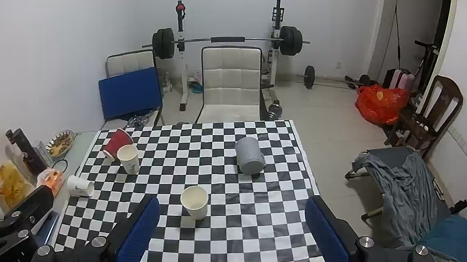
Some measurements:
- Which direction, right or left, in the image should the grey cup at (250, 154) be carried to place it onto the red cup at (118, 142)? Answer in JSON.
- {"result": "left"}
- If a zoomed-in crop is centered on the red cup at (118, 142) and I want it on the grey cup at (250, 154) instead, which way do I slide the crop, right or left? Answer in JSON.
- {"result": "right"}
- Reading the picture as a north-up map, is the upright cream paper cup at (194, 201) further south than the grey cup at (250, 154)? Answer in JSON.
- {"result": "yes"}
